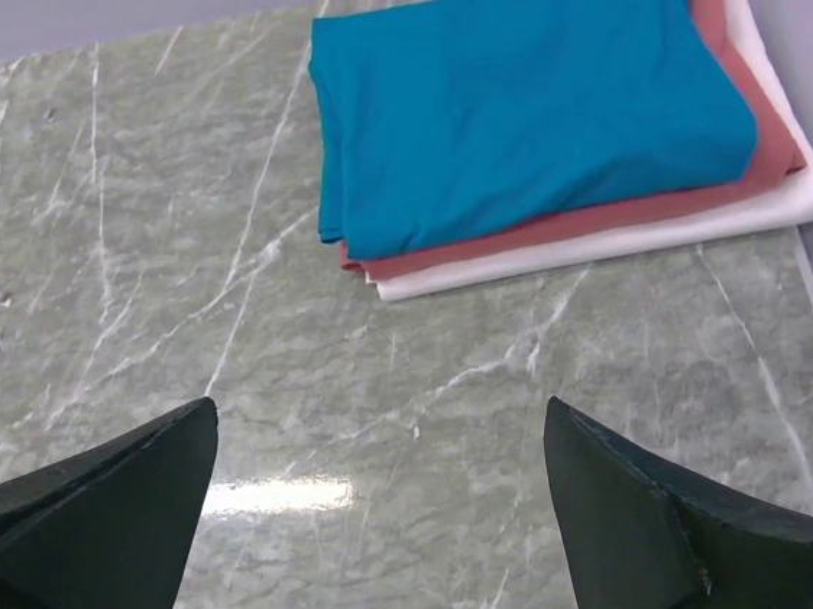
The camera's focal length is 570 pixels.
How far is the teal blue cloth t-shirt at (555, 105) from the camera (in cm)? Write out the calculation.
Real span ≈ 26.1 cm
Edge pixels: (323, 142), (728, 79)
Span in the image = √((728 − 323)² + (142 − 79)²) = 410 px
Distance = focal length × real span / span in the image = 570 × 26.1 / 410 = 36.3 cm
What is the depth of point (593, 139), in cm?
34.1
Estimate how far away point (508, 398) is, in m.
0.373
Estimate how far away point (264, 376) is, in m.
0.408
